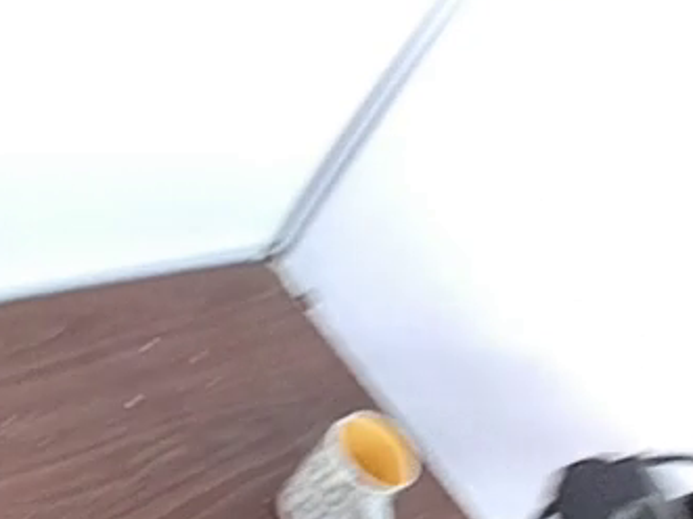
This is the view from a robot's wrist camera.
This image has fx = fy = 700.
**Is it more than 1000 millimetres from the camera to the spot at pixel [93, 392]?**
no

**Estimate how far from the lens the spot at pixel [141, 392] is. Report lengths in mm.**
715 millimetres

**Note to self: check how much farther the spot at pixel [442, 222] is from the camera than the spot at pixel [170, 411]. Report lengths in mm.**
177 millimetres

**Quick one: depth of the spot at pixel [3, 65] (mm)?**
534 millimetres

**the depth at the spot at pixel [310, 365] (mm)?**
892 millimetres

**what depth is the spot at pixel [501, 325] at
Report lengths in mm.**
853 millimetres

